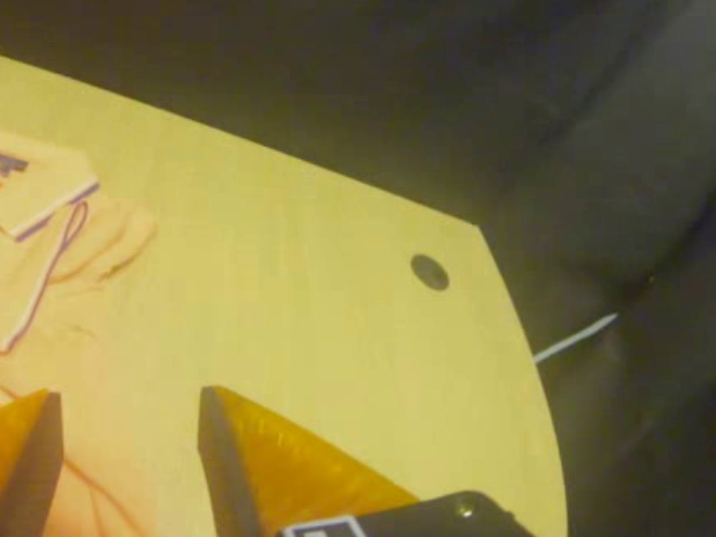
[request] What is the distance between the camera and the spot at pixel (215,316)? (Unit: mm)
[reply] 371 millimetres
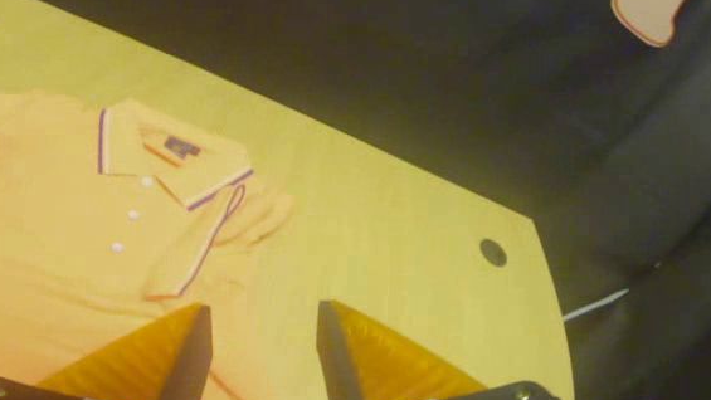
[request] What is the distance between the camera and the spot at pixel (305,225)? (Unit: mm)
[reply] 428 millimetres
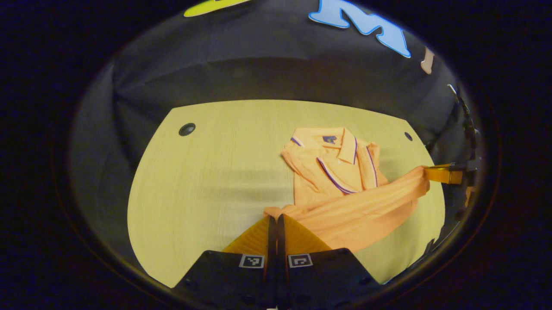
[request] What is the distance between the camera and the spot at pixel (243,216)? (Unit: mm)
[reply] 228 millimetres
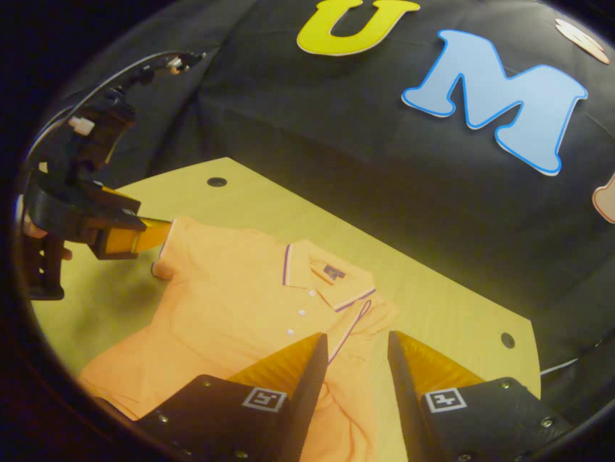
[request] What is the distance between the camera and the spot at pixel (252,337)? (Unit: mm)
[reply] 258 millimetres
